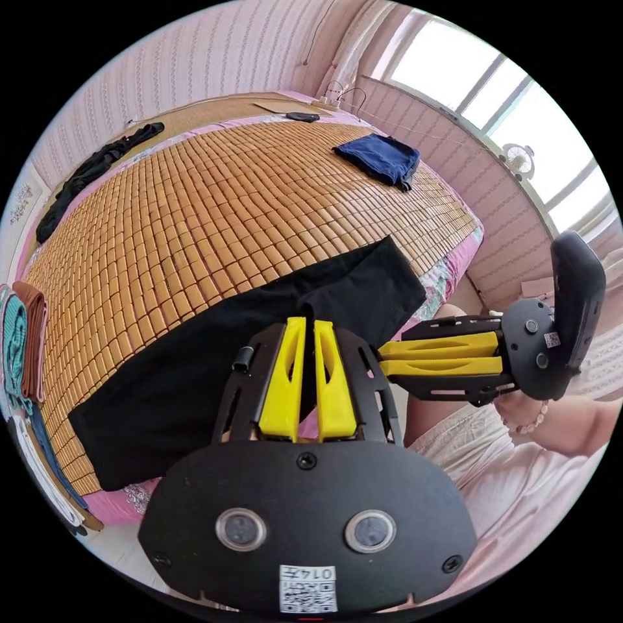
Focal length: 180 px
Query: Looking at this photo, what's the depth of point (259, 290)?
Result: around 0.282 metres
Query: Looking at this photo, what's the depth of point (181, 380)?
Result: around 0.213 metres
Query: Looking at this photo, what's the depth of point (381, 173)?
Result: around 0.465 metres
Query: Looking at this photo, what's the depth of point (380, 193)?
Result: around 0.460 metres
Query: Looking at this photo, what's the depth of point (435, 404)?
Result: around 0.287 metres
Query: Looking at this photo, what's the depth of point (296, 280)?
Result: around 0.305 metres
